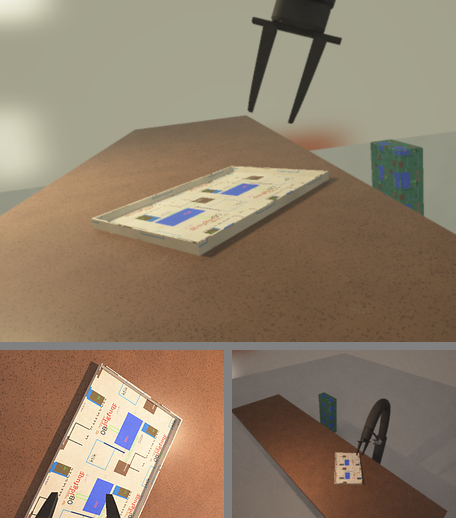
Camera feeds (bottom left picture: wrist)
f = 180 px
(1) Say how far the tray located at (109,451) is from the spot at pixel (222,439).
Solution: Approximately 278 millimeters.
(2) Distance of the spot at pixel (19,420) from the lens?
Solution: Approximately 228 millimeters.
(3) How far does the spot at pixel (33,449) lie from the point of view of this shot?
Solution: Approximately 240 millimeters.
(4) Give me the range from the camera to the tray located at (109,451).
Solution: Approximately 290 millimeters.
